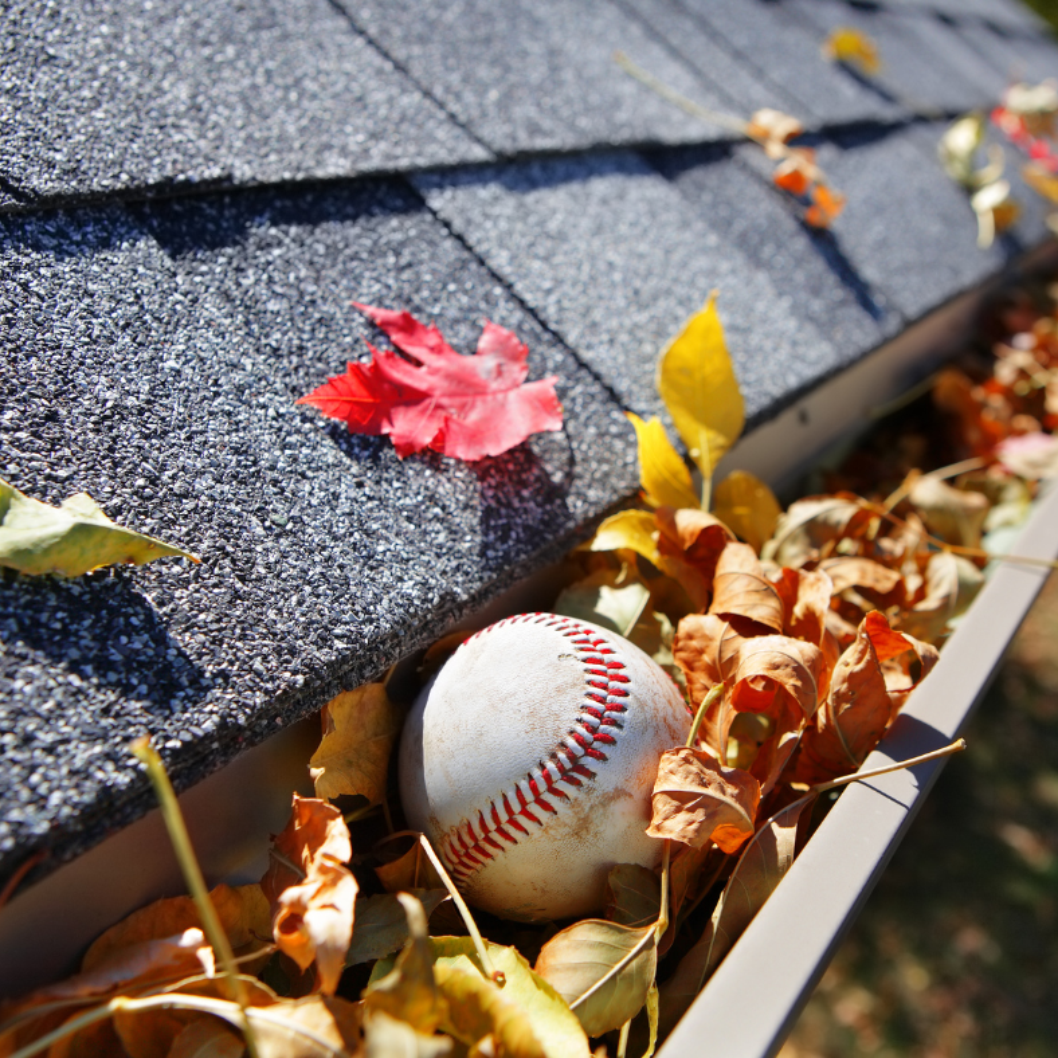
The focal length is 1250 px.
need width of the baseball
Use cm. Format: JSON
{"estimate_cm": 7.4}

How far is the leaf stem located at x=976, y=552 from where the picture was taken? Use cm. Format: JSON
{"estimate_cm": 41.1}

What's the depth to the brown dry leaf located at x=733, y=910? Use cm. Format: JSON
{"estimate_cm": 30.4}

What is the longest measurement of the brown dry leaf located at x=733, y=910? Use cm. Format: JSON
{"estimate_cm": 6.5}

